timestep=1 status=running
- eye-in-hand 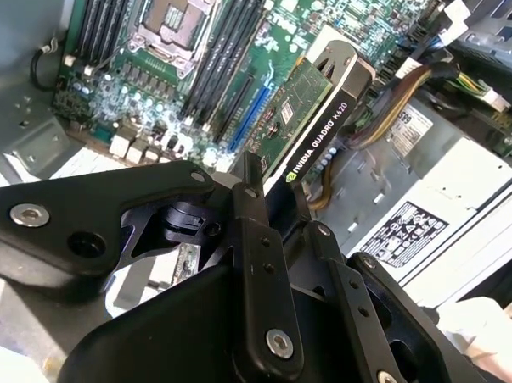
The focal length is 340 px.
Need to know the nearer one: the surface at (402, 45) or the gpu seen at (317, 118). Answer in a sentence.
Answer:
Checking the surface at (402, 45) against the gpu seen at (317, 118), the one with less depth is the gpu seen at (317, 118).
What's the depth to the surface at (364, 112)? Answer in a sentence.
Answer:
The surface at (364, 112) lies at roughly 36.2 centimeters from the camera.
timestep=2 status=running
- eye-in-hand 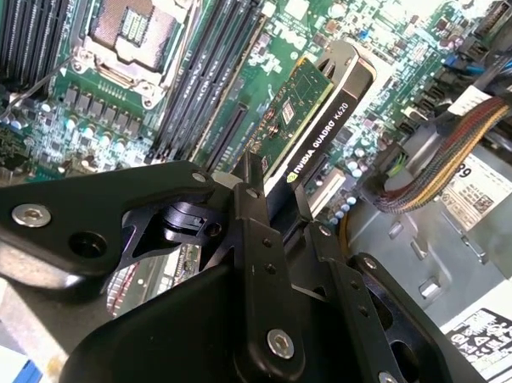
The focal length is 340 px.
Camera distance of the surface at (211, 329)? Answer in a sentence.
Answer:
The depth of the surface at (211, 329) is 6.7 centimeters.
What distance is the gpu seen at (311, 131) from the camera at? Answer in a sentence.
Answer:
The camera sees the gpu seen at (311, 131) at a depth of 12.4 centimeters.
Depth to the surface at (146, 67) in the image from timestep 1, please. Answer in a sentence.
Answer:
The distance between the lens and the surface at (146, 67) in the image from timestep 1 is 36.3 centimeters.
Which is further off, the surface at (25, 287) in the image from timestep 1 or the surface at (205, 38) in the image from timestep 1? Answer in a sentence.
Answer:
Between the surface at (25, 287) in the image from timestep 1 and the surface at (205, 38) in the image from timestep 1, the more distant from the lens is the surface at (205, 38) in the image from timestep 1.
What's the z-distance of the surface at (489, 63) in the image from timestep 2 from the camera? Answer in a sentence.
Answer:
The distance between the lens and the surface at (489, 63) in the image from timestep 2 is 22.5 centimeters.
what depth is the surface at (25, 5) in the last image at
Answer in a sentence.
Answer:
The surface at (25, 5) in the last image sits 22.9 centimeters from the camera.
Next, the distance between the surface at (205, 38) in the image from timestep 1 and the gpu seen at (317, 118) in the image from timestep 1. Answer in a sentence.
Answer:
A string stretched from the surface at (205, 38) in the image from timestep 1 to the gpu seen at (317, 118) in the image from timestep 1 would measure 24.3 centimeters.
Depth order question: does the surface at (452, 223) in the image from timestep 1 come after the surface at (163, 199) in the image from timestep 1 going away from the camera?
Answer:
Yes.
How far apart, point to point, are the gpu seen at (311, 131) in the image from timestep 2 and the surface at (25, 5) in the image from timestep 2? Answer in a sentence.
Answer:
Measured in 3D, the distance from the gpu seen at (311, 131) in the image from timestep 2 to the surface at (25, 5) in the image from timestep 2 is 23.3 centimeters.
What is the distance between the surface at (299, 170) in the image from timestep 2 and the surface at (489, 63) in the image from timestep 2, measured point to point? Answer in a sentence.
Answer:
The surface at (299, 170) in the image from timestep 2 and the surface at (489, 63) in the image from timestep 2 sit about 18.8 centimeters from each other.
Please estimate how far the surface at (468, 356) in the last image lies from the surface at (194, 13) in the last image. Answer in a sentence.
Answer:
The straight-line distance between the surface at (468, 356) in the last image and the surface at (194, 13) in the last image is 28.9 centimeters.
